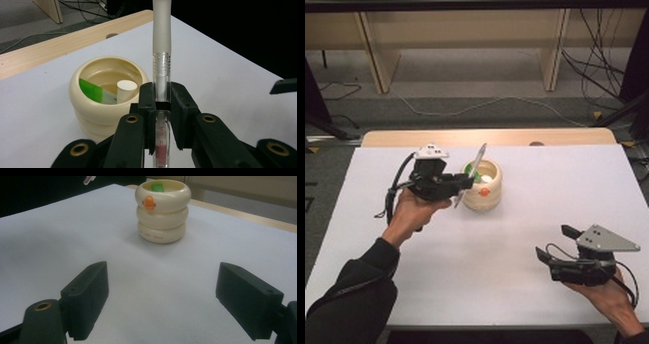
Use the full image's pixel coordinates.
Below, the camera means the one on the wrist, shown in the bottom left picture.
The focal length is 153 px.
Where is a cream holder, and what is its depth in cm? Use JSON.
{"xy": [162, 210], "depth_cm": 25.6}
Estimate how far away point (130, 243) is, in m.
0.31
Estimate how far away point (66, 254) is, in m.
0.29
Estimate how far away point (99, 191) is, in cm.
55.3
